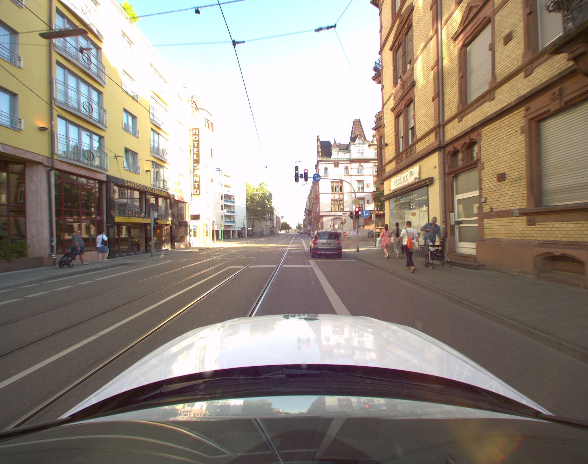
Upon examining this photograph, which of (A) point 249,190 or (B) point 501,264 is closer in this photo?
(B) point 501,264

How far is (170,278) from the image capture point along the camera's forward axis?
8172 millimetres

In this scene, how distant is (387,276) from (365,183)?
144 feet

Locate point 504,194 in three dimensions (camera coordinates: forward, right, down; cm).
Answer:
(628, 588, -104)

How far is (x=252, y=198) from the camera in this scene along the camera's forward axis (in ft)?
237

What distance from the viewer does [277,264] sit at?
10.4m

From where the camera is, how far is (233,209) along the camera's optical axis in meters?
64.1

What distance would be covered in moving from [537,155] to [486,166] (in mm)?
1328

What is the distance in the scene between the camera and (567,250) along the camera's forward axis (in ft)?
15.7

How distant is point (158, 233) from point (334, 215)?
33.7 meters

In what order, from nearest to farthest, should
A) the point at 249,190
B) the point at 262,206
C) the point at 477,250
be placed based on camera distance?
the point at 477,250 → the point at 249,190 → the point at 262,206

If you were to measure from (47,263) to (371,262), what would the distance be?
15.5 m

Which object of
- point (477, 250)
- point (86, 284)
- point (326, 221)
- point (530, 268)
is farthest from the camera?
point (326, 221)

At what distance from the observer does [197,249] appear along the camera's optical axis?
22997 mm

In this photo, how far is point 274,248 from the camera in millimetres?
20370

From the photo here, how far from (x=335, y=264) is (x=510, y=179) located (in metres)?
6.68

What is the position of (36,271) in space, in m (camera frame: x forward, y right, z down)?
(10.19, -12.13, 1.85)

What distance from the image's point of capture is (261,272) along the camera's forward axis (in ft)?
28.1

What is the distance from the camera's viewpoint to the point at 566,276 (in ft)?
16.1

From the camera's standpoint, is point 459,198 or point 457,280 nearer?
point 457,280

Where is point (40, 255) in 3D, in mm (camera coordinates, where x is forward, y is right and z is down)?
(10435, -12224, 1173)

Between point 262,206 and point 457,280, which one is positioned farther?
point 262,206

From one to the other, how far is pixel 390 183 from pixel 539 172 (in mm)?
8027
